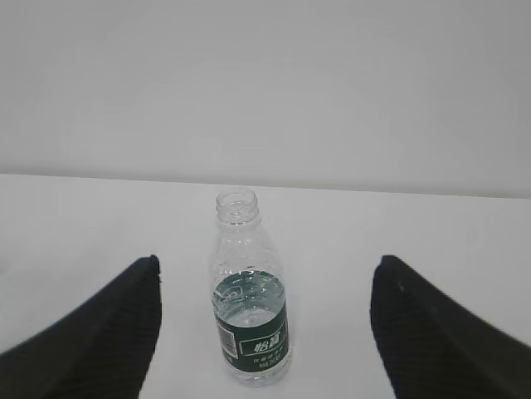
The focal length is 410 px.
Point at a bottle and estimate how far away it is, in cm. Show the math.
Position in the image: (249, 291)
Endpoints: (212, 288), (283, 281)
Span in pixels = sqrt((283 - 212)^2 + (288 - 281)^2) = 71 px
Real span: about 5.5 cm
Distance = focal length * real span / span in pixels = 410 * 5.5 / 71 = 31.8 cm
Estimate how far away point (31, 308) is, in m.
0.442
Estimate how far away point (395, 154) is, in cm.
57.6
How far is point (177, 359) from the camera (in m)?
0.376
